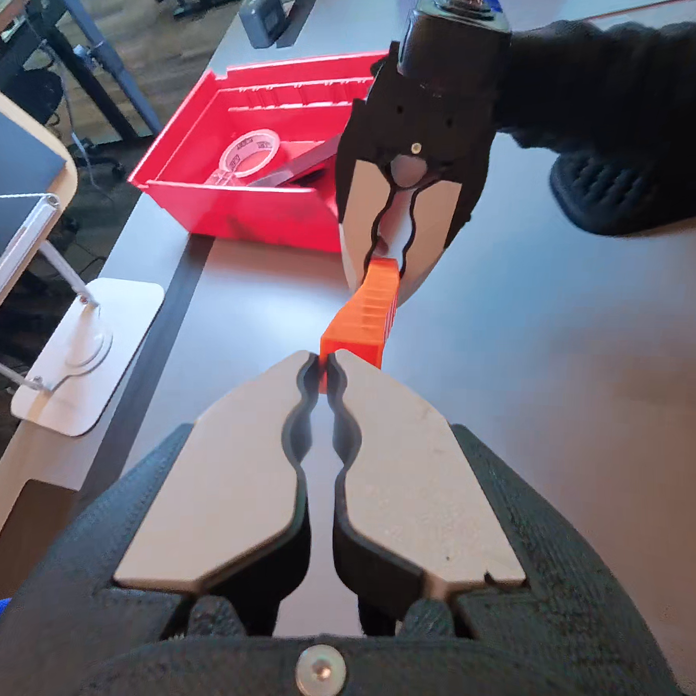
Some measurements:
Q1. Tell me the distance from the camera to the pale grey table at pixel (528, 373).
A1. ~0.378m

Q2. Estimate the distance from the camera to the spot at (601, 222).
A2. ~0.422m

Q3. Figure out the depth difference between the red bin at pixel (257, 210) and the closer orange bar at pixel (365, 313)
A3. ~0.318m

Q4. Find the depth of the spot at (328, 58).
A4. ~0.539m

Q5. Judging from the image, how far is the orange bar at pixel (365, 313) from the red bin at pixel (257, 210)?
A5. ~0.365m

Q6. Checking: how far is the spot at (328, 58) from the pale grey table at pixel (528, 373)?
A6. ~0.440m

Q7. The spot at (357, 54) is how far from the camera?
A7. ~0.524m

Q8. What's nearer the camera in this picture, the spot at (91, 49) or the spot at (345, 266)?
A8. the spot at (345, 266)

